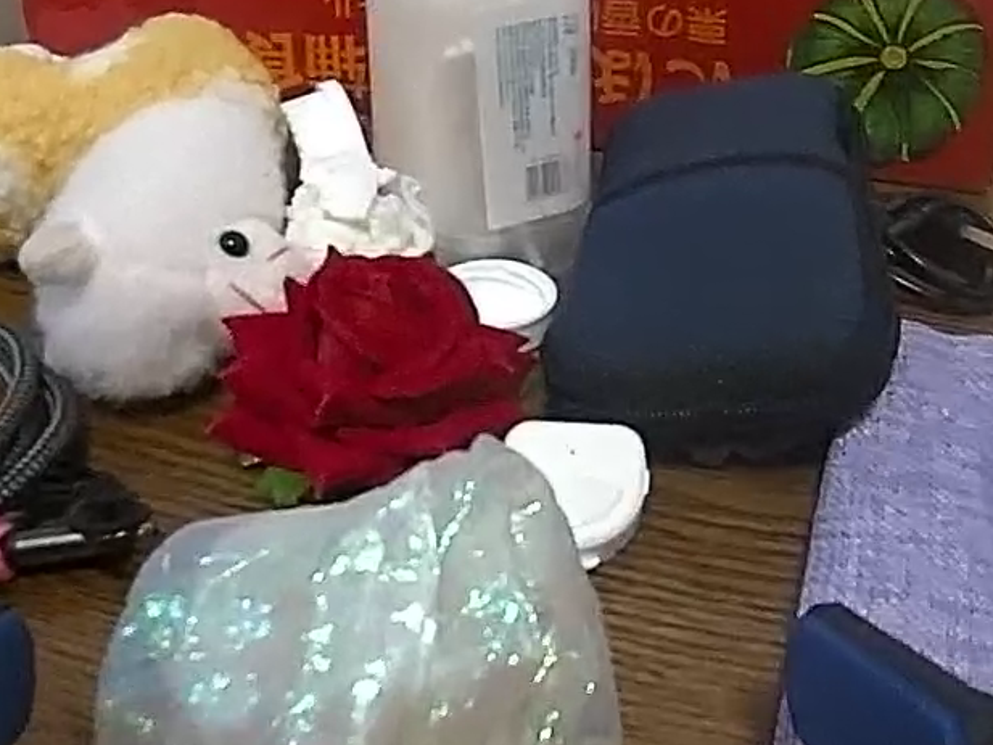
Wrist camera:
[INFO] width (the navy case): 2.6 in.
